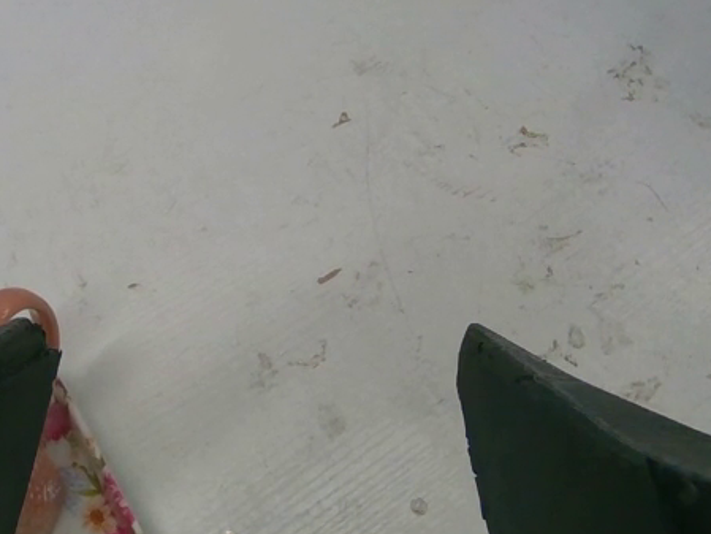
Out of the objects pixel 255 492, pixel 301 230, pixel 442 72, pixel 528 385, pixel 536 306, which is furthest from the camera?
pixel 442 72

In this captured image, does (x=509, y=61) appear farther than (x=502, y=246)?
Yes

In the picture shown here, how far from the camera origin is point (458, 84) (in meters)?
0.373

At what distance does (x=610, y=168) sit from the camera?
34.6 cm

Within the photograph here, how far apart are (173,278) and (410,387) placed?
126mm

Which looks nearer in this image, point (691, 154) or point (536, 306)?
point (536, 306)

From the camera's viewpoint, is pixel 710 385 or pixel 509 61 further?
pixel 509 61

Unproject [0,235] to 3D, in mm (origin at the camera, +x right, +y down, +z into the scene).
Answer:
(-190, -17, 347)

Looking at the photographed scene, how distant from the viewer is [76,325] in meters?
0.322

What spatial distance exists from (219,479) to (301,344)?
6.9 centimetres

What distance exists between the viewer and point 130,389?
0.307m

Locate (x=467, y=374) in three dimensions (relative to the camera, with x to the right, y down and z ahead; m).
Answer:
(0.023, 0.022, 0.145)

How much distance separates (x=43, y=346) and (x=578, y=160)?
0.923 ft

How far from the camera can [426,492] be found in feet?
0.930

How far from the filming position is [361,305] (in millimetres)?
321

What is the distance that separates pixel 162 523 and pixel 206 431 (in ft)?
0.137

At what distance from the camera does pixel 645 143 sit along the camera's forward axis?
351 mm

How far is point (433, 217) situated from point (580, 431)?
250 mm

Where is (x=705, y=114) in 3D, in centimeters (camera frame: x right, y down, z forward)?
(17.0, -7.5, 35.6)

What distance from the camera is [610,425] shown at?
93 mm

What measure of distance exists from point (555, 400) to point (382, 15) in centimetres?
34.0

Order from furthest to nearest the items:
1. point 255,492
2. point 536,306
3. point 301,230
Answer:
point 301,230, point 536,306, point 255,492

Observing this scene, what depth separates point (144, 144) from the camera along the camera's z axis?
368 millimetres
